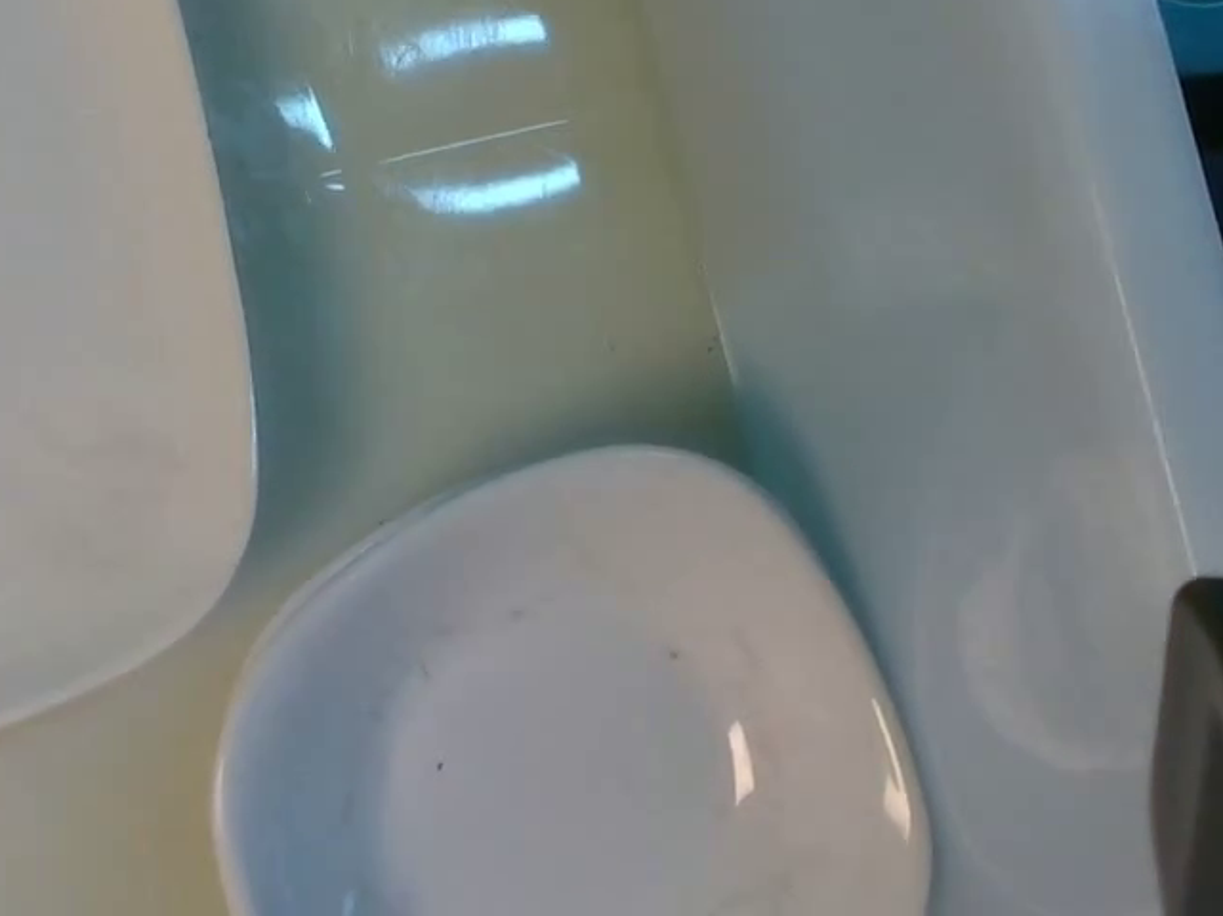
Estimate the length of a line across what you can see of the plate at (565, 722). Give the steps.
Real size ≈ 12.3 cm
Edges: (243, 682), (880, 682)
Size in pixels = 880 - 243 = 637 px
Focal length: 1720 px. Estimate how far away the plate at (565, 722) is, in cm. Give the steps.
Distance = focal length * real size / size in pixels = 1720 * 12.3 / 637 = 33.2 cm
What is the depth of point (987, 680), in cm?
31.3
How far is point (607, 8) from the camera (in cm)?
36.5
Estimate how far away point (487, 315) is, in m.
0.353
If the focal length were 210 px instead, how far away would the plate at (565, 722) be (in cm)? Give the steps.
Distance = focal length * real size / size in pixels = 210 * 12.3 / 637 = 4.1 cm
